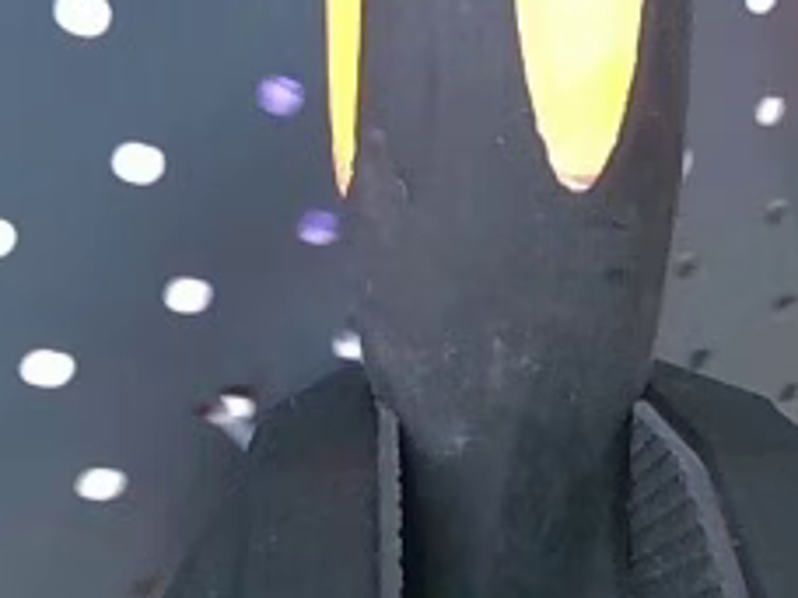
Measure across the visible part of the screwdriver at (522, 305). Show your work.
Physical size ≈ 1.9 cm
Edge pixels: (358, 305), (659, 305)
Size in the image = 659 - 358 = 301 px
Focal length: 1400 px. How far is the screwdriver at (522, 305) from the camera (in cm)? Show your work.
Depth = focal length · physical size / size in the image = 1400 · 1.9 / 301 = 8.8 cm
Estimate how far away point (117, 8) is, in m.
0.171
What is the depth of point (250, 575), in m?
0.073
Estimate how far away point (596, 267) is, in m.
0.085
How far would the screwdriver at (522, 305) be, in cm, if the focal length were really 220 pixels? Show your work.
Depth = focal length · physical size / size in the image = 220 · 1.9 / 301 = 1.4 cm
